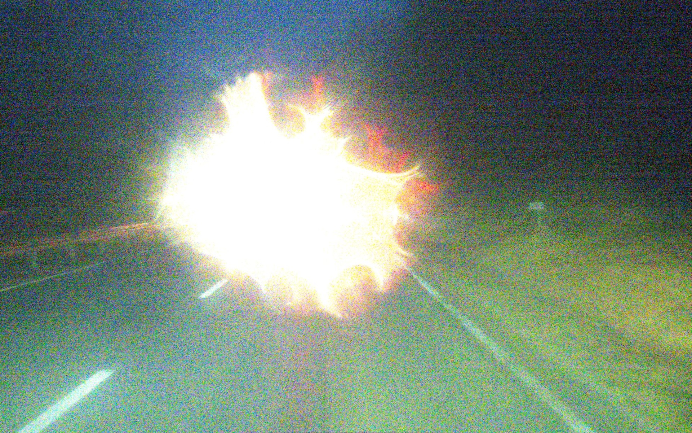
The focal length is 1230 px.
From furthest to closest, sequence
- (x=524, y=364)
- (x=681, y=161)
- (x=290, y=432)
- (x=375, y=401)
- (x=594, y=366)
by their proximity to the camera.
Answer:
(x=681, y=161) → (x=524, y=364) → (x=594, y=366) → (x=375, y=401) → (x=290, y=432)

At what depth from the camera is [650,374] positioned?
1001cm

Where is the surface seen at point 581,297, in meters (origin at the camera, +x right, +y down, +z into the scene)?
(3.07, 1.09, 15.93)

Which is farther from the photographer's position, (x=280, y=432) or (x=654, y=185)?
(x=654, y=185)

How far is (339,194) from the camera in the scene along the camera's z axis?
113 ft

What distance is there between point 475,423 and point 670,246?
10.5 meters

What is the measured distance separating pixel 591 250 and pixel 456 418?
39.4ft

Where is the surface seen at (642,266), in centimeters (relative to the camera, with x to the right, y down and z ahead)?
(388, 71, 1605)

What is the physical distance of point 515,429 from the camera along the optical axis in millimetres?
8305

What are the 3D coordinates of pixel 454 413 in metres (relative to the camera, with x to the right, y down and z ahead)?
(0.81, 1.46, 9.00)

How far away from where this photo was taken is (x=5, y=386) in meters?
10.4

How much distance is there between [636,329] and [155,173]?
4977 cm

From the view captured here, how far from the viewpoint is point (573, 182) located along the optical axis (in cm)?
3609

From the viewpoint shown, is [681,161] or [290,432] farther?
[681,161]

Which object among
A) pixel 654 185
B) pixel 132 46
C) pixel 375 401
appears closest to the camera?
pixel 375 401

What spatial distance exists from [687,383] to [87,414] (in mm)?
4490

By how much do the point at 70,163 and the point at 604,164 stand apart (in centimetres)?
2159

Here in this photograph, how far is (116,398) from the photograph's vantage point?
916cm

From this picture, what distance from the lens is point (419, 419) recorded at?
8.66m

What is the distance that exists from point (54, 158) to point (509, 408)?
120ft

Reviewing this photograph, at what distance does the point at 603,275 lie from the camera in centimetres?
1705

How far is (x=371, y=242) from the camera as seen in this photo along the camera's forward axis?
113 feet

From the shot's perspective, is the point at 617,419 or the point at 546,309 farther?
the point at 546,309
